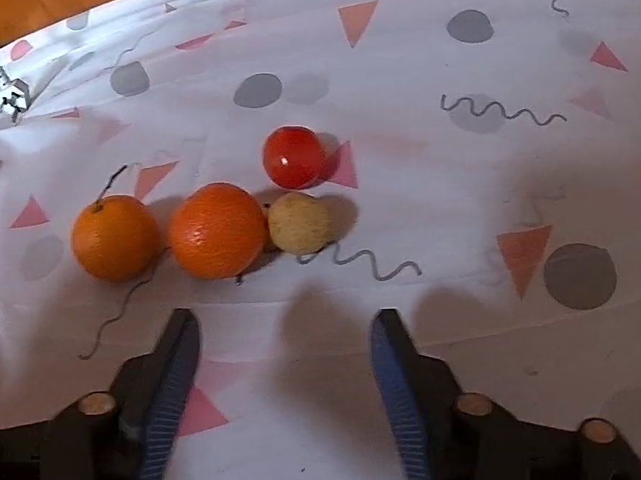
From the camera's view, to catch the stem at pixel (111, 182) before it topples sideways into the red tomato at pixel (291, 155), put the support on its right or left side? right
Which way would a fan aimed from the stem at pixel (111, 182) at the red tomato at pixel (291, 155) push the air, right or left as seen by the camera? right
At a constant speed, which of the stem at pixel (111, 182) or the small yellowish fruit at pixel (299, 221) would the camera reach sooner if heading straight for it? the small yellowish fruit
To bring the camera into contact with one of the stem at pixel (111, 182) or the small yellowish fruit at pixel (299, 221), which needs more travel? the stem
